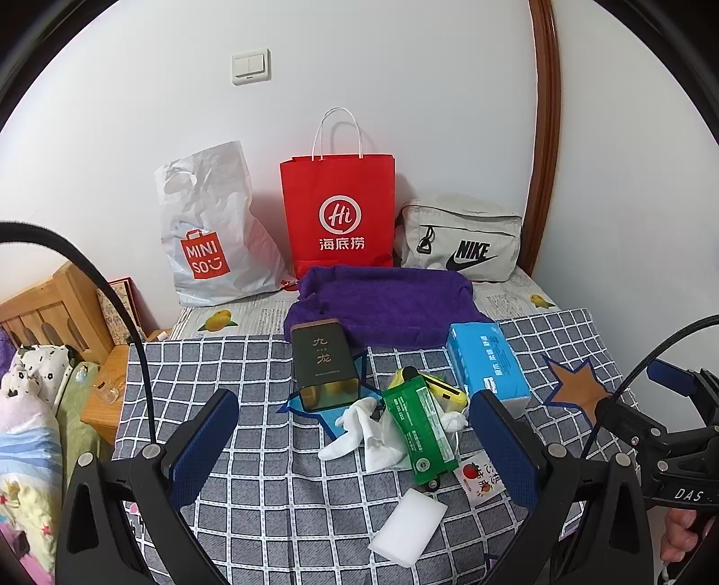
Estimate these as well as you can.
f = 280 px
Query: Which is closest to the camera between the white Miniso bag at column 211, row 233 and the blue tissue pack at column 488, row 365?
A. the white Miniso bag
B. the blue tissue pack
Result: B.
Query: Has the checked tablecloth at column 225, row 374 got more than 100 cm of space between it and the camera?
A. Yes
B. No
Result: B.
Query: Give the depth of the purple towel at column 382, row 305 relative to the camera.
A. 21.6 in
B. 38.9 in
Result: A.
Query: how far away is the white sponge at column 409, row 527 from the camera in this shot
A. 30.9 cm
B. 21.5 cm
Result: B.
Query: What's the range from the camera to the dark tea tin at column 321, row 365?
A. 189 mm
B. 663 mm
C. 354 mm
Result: C.
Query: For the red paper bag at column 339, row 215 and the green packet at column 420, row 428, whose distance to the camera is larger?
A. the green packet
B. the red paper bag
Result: B.
